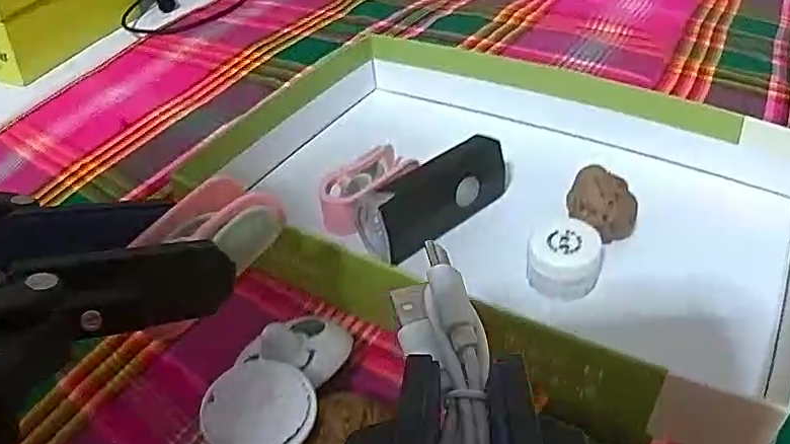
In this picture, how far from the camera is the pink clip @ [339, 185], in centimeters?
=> 26cm
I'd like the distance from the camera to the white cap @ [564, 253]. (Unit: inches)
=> 9in
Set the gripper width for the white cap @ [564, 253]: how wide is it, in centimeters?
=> 3cm
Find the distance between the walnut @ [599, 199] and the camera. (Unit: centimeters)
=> 23cm
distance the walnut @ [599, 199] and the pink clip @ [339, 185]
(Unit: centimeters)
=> 11cm
